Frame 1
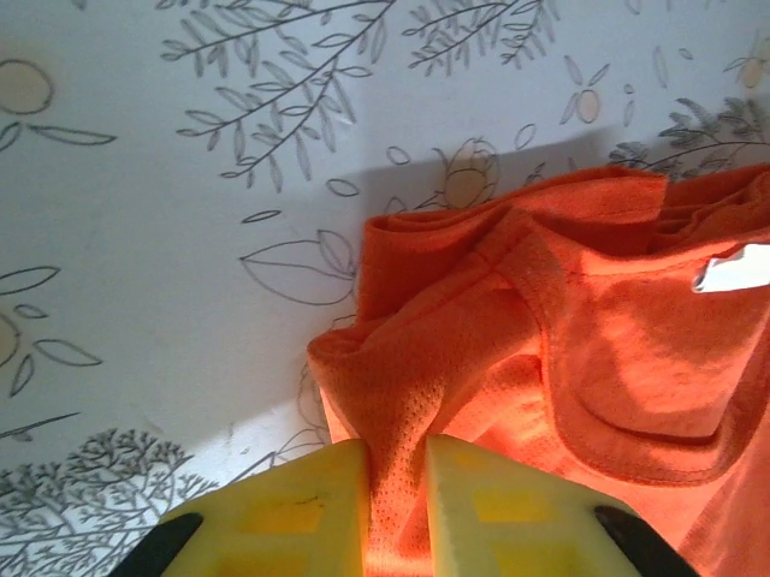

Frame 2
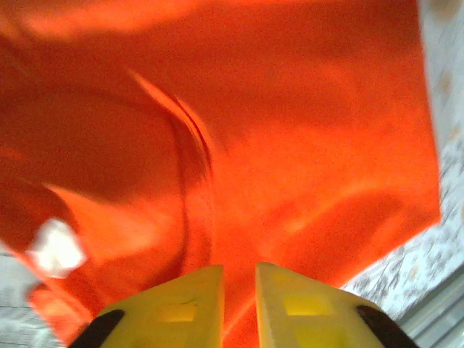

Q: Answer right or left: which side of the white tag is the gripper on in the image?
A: Right
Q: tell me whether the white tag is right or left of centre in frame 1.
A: Right
